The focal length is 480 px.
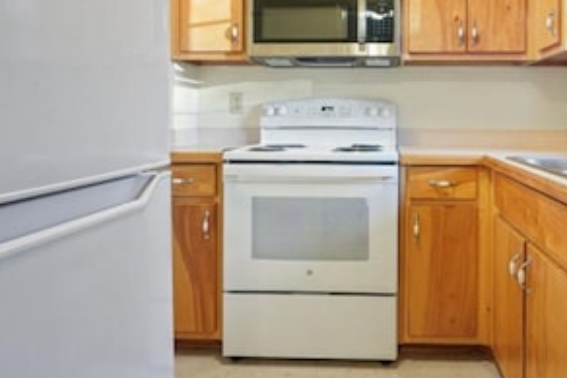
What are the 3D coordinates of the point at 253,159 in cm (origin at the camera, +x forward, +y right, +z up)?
(211, -10, 14)

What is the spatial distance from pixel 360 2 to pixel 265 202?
99 centimetres

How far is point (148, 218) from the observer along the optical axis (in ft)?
3.27

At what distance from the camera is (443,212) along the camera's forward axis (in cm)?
198

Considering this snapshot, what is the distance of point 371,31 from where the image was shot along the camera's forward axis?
6.89 ft

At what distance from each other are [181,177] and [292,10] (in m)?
0.90

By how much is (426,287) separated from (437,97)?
39.3 inches

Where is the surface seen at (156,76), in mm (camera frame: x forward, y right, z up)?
(1005, -239, 232)

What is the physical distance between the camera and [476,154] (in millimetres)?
1962

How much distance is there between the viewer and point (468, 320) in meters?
2.02

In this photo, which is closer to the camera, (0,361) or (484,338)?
(0,361)

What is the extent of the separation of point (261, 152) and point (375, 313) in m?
0.85

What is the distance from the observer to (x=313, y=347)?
214 centimetres

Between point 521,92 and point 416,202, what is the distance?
933mm

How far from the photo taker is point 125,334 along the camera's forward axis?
37.0 inches

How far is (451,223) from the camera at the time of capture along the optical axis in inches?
77.8

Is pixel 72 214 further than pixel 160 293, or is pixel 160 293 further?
pixel 160 293

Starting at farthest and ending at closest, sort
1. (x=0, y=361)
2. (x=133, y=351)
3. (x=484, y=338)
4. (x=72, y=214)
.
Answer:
(x=484, y=338) > (x=133, y=351) > (x=72, y=214) > (x=0, y=361)

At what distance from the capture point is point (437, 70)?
237cm

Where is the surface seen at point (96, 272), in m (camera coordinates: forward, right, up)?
(0.84, -0.27, -0.12)

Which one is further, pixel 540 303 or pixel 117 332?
pixel 540 303

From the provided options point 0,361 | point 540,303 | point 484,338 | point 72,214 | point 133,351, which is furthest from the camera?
point 484,338

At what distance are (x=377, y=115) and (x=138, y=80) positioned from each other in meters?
1.67
